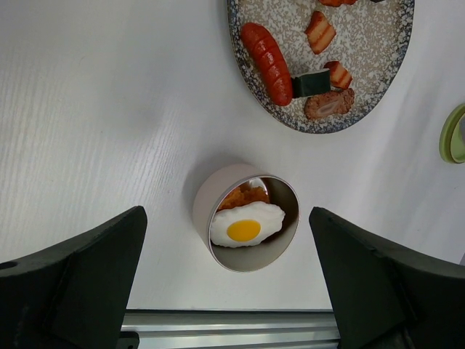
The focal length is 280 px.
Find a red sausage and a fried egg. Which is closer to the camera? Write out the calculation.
Red sausage: at (257, 39), depth ≈ 28.2 cm
Fried egg: at (244, 225), depth ≈ 32.1 cm
Comparison: 28.2 < 32.1
Answer: red sausage
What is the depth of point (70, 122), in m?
0.262
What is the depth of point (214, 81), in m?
0.308
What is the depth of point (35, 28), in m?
0.232
